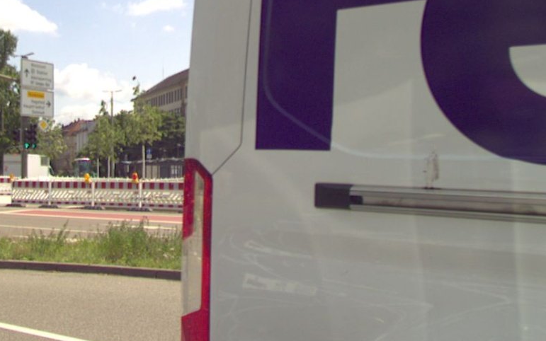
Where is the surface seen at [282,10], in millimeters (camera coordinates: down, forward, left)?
(-447, 2067, -20)

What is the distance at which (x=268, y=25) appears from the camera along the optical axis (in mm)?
2132

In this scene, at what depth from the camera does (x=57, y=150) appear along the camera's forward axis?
44.2 meters

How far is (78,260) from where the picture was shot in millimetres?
9563

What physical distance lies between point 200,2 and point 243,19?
168mm

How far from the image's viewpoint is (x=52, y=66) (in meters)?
29.7

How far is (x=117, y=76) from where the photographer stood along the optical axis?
7.38 ft

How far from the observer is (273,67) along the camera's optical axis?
209cm

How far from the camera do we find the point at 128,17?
227 centimetres

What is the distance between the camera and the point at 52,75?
29.7 metres

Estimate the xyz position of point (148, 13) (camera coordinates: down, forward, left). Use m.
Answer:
(-0.51, 2.32, 0.42)

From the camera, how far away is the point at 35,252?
10.2 metres

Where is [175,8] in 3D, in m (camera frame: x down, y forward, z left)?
(-0.51, 2.27, 0.32)
